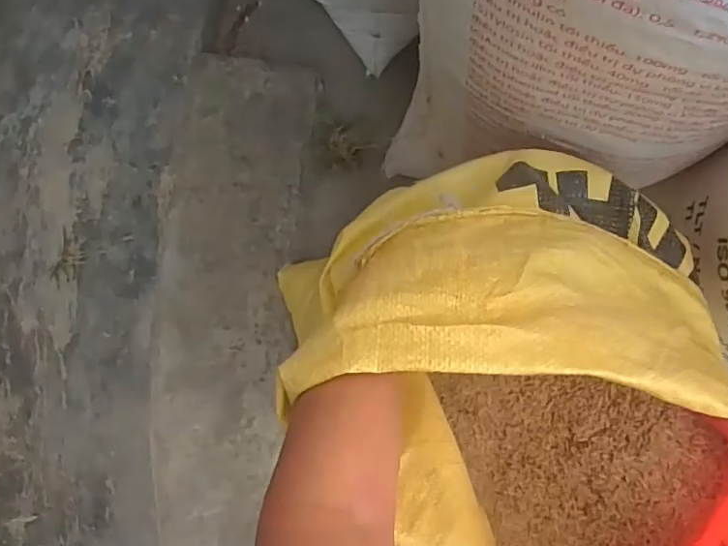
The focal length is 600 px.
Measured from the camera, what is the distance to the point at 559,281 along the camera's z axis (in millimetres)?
378

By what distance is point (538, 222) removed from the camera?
0.425m

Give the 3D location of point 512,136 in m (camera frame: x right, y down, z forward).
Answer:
(0.141, -0.138, 0.569)

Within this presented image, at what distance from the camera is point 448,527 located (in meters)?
0.366

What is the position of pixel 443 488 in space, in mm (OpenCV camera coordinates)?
(52, 147, 385)

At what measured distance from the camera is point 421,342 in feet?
1.062

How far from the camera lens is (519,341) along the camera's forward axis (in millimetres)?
325

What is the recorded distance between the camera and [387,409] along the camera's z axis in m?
0.324

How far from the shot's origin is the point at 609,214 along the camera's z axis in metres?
0.475

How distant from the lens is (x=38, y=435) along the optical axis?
0.955m

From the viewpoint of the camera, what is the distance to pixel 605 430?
17.97 inches

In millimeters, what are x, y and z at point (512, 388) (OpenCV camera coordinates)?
(128, 100, 497)

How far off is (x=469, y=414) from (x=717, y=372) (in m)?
0.216

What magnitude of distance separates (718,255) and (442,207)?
0.982 feet
